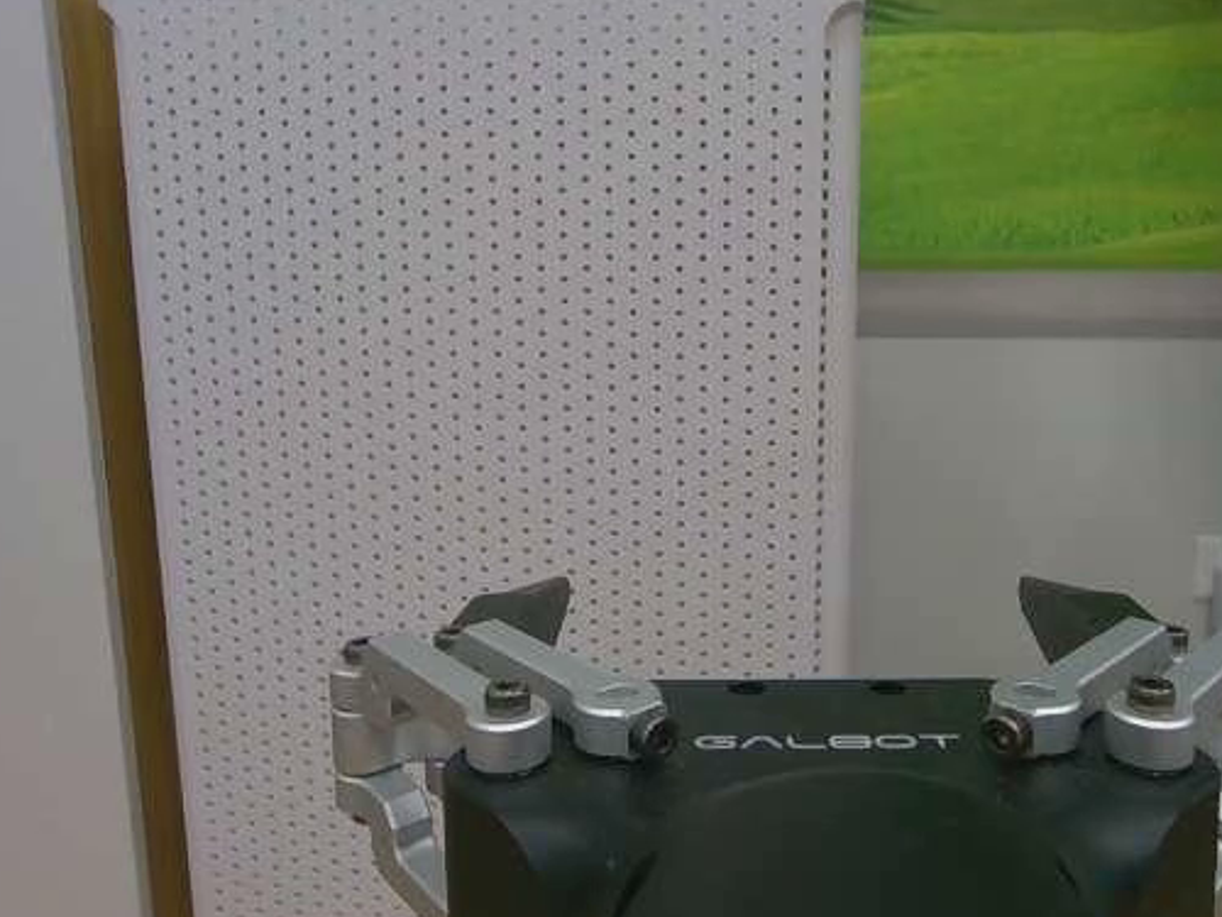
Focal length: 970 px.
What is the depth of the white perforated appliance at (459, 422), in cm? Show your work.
True size ≈ 54.5 cm
Opposite edges: (150, 428), (847, 416)
Size in the image = √((847 − 150)² + (428 − 416)²) = 697 px
Depth = focal length × true size / size in the image = 970 × 54.5 / 697 = 75.8 cm
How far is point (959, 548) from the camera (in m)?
1.274
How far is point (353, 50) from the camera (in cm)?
69.2
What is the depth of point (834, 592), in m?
0.750
